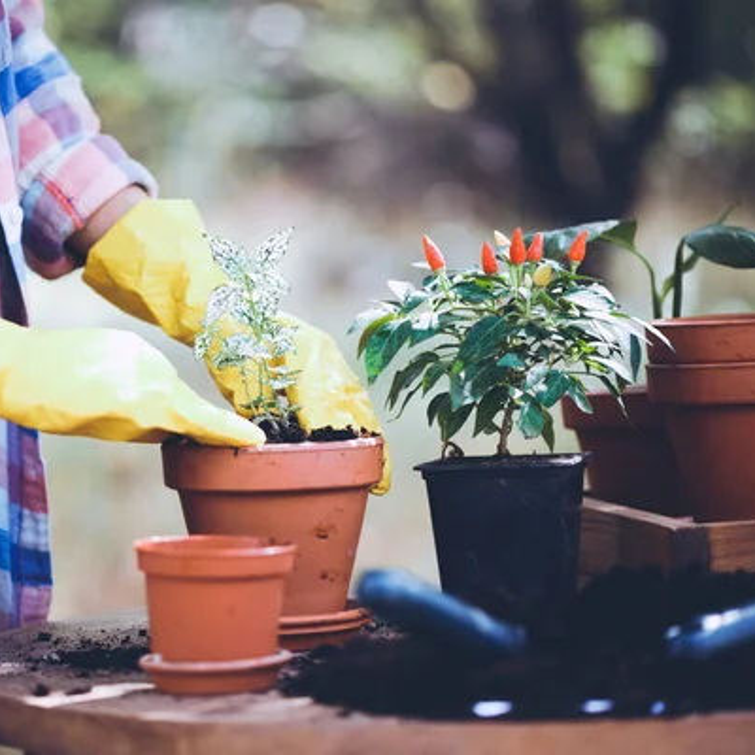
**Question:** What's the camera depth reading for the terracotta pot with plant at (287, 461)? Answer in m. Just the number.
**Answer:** 1.40

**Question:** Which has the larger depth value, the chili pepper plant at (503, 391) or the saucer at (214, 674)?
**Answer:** chili pepper plant

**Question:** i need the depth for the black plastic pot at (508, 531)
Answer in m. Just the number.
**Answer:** 1.42

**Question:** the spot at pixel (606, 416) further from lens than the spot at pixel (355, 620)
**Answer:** Yes.

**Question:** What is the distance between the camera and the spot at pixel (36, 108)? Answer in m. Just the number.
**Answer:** 1.66

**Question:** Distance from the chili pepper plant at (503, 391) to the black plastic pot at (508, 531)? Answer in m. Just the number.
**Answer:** 0.11

